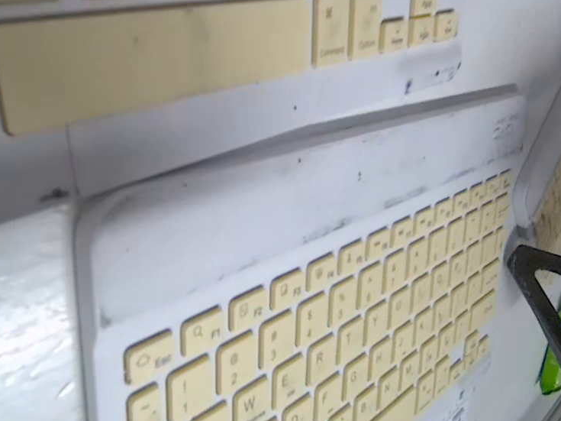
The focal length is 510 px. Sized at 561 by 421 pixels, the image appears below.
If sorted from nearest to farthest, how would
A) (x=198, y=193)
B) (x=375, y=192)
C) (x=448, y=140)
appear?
(x=198, y=193) < (x=375, y=192) < (x=448, y=140)

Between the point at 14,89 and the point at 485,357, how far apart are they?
32.5 centimetres

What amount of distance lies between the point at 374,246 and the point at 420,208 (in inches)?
1.31

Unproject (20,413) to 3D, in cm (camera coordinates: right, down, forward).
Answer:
(-5.6, 4.0, 10.4)

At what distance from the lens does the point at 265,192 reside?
5.69 inches

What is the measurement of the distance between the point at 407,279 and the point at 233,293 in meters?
0.105

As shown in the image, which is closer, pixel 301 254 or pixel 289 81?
pixel 289 81

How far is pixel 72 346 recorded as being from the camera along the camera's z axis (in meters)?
0.109

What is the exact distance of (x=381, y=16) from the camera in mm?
157

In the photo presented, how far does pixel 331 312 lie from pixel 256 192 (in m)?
0.063

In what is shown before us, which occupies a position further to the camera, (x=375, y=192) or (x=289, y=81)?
(x=375, y=192)

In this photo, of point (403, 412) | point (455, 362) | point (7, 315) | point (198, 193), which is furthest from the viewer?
point (455, 362)

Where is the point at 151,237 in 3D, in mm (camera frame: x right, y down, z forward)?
(-31, 6, 118)

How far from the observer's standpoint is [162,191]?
11.7 cm

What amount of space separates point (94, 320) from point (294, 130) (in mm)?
73

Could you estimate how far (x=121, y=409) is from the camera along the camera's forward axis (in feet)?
0.407

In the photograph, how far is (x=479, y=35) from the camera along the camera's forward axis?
22.5cm

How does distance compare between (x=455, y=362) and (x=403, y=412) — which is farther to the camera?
(x=455, y=362)

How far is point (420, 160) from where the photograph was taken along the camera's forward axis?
209 millimetres

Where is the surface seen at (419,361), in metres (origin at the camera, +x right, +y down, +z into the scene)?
(0.063, 0.066, 0.257)

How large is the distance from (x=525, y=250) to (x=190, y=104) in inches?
10.63

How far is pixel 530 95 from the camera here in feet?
0.955

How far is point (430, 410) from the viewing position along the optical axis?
28.7 cm
